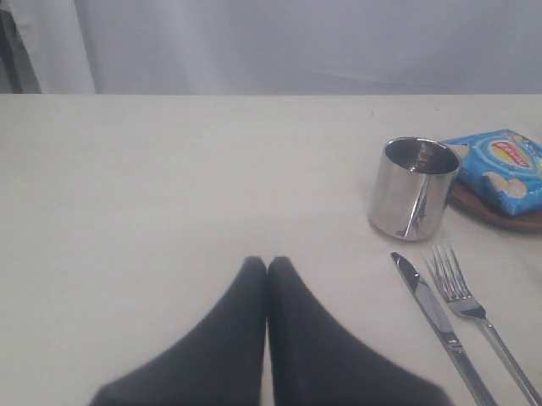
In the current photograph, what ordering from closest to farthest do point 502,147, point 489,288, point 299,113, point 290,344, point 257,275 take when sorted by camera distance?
1. point 290,344
2. point 257,275
3. point 489,288
4. point 502,147
5. point 299,113

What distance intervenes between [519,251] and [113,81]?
35.12 inches

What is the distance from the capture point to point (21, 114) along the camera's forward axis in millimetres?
589

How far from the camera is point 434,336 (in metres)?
0.309

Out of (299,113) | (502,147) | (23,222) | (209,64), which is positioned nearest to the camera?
(23,222)

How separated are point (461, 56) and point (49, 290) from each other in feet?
3.289

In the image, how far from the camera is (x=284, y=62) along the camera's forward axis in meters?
0.978

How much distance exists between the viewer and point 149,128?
57.5 cm

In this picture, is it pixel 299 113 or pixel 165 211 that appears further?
pixel 299 113

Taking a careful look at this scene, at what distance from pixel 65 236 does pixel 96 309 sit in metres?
0.100

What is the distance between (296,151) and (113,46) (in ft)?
2.006

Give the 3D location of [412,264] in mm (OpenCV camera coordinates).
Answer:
(127, 71, 372)

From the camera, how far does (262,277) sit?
0.330 feet

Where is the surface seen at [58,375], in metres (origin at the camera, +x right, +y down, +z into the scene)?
(-0.138, 0.124, 0.274)

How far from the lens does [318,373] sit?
0.198 feet

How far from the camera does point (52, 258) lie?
36.2 cm

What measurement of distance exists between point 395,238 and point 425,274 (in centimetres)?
4.8

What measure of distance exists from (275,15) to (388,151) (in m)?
0.633

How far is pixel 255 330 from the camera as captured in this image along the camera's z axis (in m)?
0.077

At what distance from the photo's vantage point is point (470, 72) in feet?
3.373

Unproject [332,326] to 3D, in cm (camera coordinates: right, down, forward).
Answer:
(1.2, 2.7, 7.9)

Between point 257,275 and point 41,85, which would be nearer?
point 257,275

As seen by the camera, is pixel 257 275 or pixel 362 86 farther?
pixel 362 86
